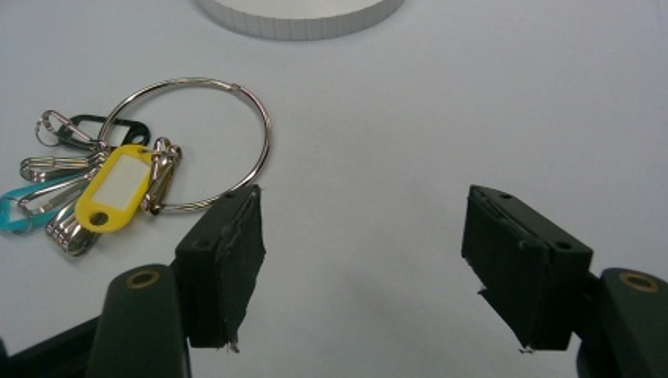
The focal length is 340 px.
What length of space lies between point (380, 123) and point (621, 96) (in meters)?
0.15

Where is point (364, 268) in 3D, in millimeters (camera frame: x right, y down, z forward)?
(14, 36, 152)

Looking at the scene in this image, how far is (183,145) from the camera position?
0.596ft

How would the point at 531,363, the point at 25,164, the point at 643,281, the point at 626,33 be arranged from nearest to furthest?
1. the point at 643,281
2. the point at 531,363
3. the point at 25,164
4. the point at 626,33

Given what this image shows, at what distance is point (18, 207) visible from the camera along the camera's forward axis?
155 mm

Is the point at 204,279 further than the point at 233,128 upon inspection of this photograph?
No

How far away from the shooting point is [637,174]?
18.0cm

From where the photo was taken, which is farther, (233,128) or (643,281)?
(233,128)

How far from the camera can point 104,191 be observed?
0.15 meters

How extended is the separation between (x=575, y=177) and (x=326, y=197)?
13.1cm

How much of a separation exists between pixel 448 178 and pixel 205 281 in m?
0.14

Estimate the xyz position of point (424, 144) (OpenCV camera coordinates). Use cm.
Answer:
(5.0, -2.4, 18.6)

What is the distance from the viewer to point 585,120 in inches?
7.77

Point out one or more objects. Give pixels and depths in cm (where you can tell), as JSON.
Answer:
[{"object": "black clip", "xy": [137, 129], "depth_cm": 18.3}, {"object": "white label window", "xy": [114, 189]}, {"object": "turquoise clip", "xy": [18, 210], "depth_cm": 15.5}]

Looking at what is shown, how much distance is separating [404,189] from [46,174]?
0.573 ft

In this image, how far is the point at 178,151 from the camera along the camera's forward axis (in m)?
0.17

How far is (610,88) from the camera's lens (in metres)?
0.21

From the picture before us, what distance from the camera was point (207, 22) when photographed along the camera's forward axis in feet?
0.76
